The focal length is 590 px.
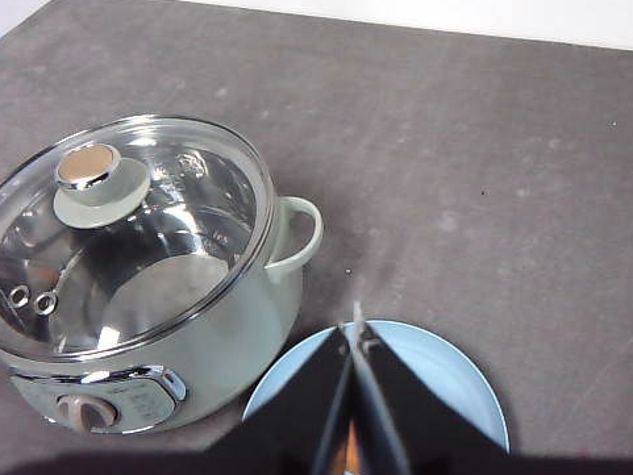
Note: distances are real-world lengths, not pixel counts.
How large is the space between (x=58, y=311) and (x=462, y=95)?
499mm

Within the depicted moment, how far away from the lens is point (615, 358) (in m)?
0.471

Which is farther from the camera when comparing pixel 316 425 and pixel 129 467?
pixel 316 425

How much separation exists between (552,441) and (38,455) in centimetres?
40.6

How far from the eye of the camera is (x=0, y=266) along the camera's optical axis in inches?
18.68

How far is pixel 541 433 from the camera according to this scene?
445 mm

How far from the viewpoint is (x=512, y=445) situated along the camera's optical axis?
444mm

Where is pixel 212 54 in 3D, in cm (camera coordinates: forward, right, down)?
(85.2, -14.7, -26.1)

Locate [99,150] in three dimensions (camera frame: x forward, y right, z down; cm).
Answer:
(43.8, -15.6, -6.3)

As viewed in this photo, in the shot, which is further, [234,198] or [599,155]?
[599,155]

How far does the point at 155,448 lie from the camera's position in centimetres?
48.8

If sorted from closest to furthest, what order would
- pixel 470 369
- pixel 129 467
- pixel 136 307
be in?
pixel 129 467, pixel 470 369, pixel 136 307

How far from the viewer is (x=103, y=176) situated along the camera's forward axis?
0.428 metres

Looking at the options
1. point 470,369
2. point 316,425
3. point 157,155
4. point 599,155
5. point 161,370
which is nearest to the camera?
point 316,425

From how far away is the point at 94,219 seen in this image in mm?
436

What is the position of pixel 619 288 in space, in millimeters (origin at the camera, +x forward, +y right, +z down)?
(511, 267, 45)

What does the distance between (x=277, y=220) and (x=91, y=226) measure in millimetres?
131

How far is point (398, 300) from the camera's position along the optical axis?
0.542 metres

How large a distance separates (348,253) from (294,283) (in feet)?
0.380

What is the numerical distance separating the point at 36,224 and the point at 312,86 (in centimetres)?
39.5

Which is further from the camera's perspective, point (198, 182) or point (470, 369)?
point (198, 182)

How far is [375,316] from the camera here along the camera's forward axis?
53.4cm

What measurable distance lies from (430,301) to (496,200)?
0.140 m
